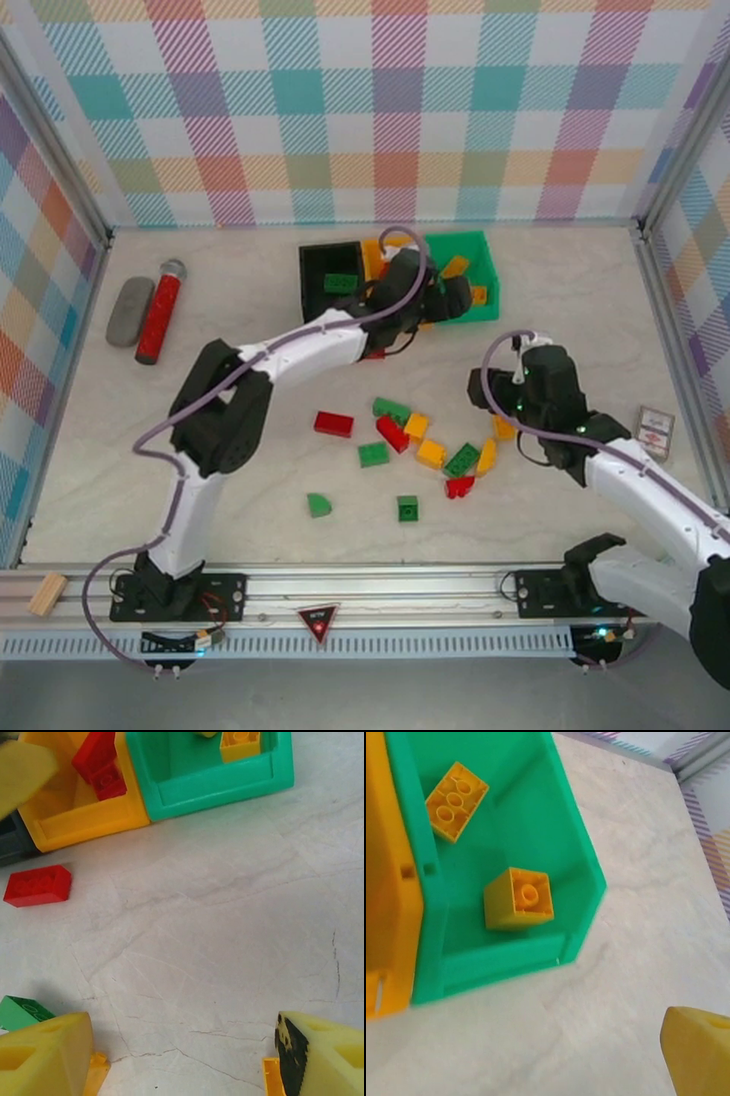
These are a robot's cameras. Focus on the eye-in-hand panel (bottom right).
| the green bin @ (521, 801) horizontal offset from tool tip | 0.011 m to the right |
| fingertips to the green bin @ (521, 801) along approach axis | 0.200 m |
